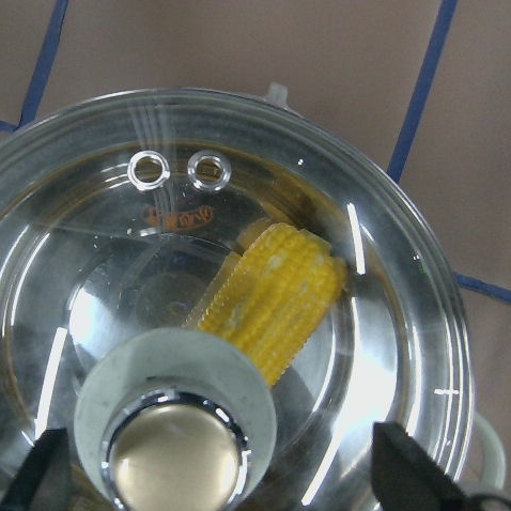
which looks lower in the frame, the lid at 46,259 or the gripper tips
The gripper tips.
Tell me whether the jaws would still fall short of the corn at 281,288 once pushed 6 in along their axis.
No.
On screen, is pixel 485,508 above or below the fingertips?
Below.
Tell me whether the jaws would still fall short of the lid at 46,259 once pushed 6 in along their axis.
No.
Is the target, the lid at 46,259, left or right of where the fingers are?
Left.
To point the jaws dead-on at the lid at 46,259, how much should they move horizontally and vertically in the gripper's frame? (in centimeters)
Left 8.3 cm / up 4.8 cm.
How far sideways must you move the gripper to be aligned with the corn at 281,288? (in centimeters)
Right 3.7 cm.
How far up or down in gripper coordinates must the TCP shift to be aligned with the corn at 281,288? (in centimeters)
Up 3.5 cm.
